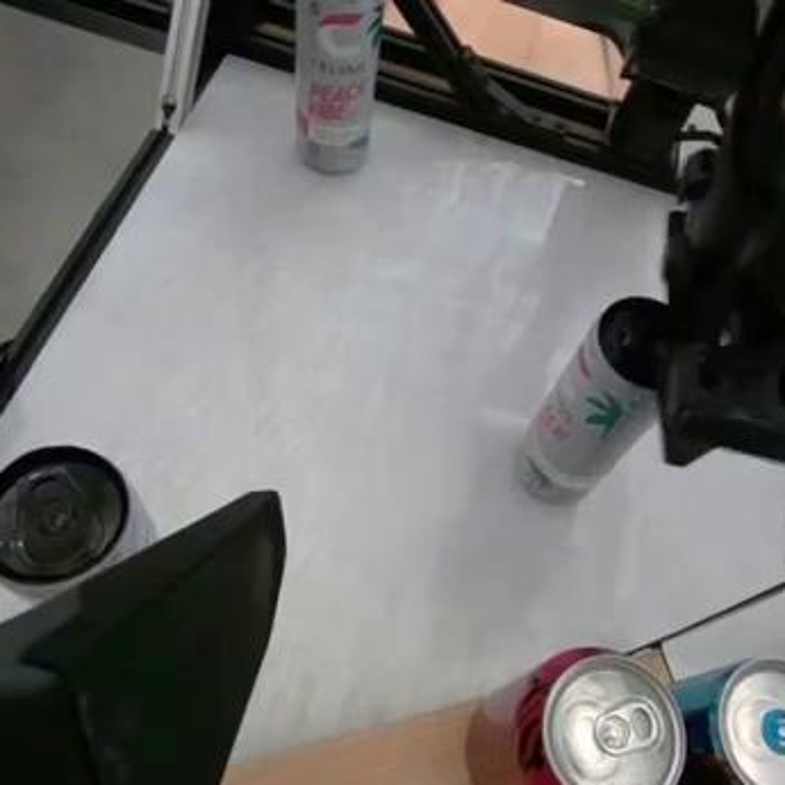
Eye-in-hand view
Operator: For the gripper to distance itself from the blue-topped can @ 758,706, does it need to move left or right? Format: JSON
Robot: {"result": "left"}
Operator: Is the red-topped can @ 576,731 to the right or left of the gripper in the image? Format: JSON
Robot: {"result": "right"}
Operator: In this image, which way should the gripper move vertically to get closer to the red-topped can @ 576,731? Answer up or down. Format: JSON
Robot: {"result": "down"}
